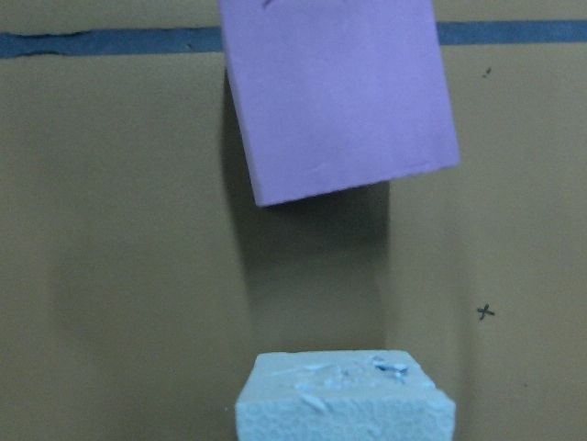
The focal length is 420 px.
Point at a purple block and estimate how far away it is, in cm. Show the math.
Pixel: (339, 82)
Endpoints: (234, 104), (442, 66)
Apparent size = sqrt((442 - 234)**2 + (104 - 66)**2) = 211 px
True size ~ 6.0 cm
Distance = focal length * true size / apparent size = 420 * 6.0 / 211 = 11.9 cm
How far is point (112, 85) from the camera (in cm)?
16.6
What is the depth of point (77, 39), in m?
0.164
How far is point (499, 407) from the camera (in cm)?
19.3
